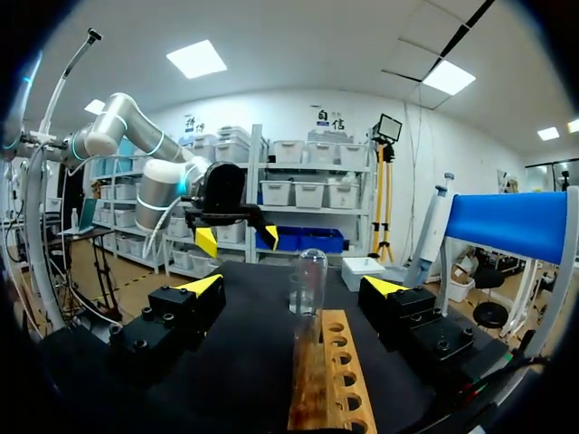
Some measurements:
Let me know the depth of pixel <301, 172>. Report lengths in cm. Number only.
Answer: 219.2
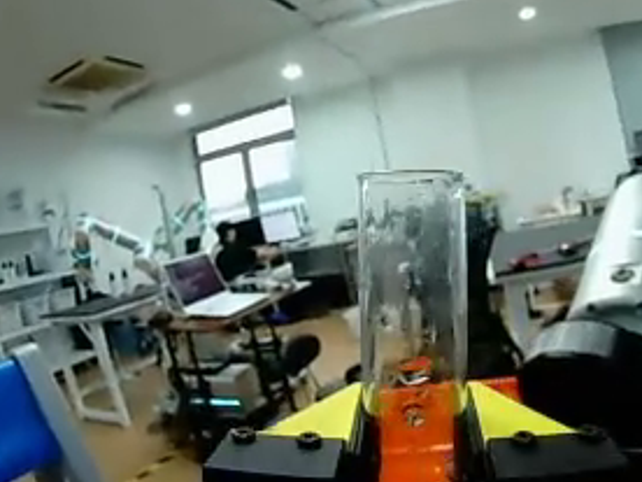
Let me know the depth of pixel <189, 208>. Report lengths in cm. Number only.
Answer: 354.6
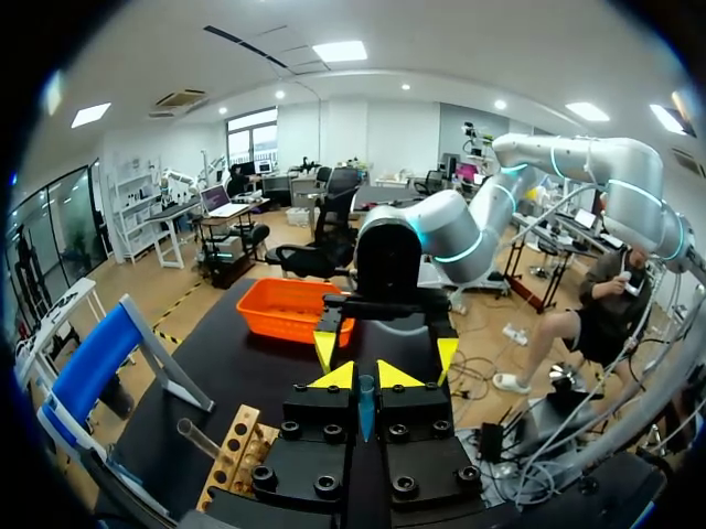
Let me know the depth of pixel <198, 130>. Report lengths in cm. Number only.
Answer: 363.0
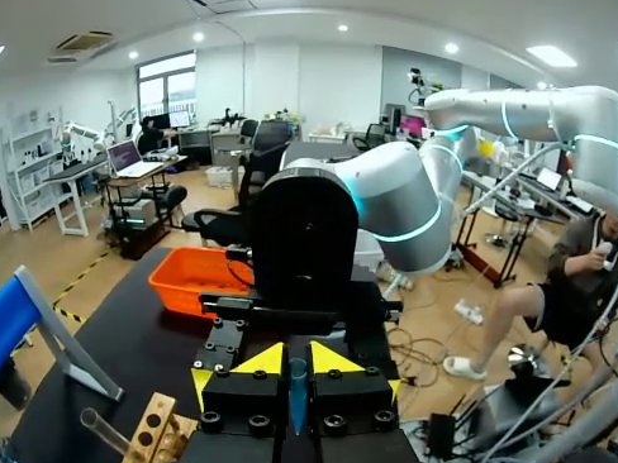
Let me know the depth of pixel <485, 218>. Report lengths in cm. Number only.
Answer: 327.2
